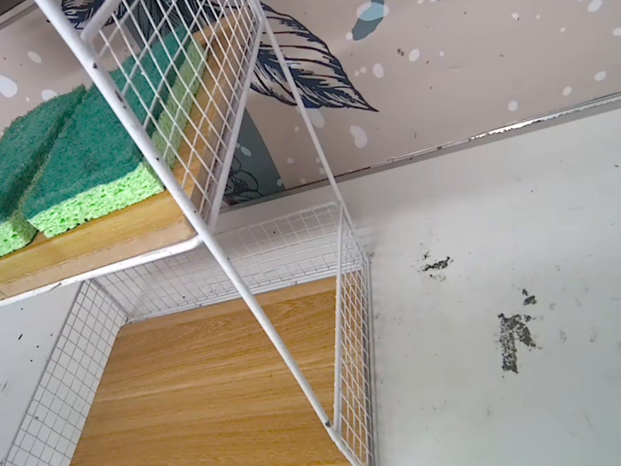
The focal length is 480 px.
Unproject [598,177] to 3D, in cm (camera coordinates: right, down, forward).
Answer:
(24.4, -4.4, 44.1)

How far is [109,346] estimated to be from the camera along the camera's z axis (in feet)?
1.759

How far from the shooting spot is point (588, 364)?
345mm

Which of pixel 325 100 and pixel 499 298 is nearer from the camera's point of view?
pixel 499 298

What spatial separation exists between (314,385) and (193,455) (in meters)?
0.117

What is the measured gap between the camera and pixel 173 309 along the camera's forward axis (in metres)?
0.532

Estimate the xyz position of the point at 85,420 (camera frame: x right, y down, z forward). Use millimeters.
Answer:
(-242, 187, 480)

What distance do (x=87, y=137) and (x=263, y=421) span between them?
0.857 ft

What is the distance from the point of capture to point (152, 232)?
181mm

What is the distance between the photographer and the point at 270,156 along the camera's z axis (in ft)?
2.005

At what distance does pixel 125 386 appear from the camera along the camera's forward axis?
0.470 m

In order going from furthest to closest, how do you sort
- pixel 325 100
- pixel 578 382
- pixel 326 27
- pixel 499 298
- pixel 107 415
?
pixel 325 100 > pixel 326 27 > pixel 107 415 > pixel 499 298 > pixel 578 382

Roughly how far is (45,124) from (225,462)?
27.1cm

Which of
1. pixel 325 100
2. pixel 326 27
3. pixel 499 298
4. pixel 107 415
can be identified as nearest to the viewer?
pixel 499 298

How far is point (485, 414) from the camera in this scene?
34.6cm

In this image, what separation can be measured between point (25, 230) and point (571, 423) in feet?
1.126

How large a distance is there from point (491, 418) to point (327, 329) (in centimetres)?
14.3

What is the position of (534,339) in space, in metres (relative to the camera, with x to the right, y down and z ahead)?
(0.161, 0.073, 0.369)

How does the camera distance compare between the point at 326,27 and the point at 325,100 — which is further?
the point at 325,100

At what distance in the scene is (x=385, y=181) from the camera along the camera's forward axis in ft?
1.783

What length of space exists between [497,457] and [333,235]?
0.256m

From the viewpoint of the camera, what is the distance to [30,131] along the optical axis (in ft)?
0.888

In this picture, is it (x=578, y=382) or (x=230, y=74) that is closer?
(x=230, y=74)
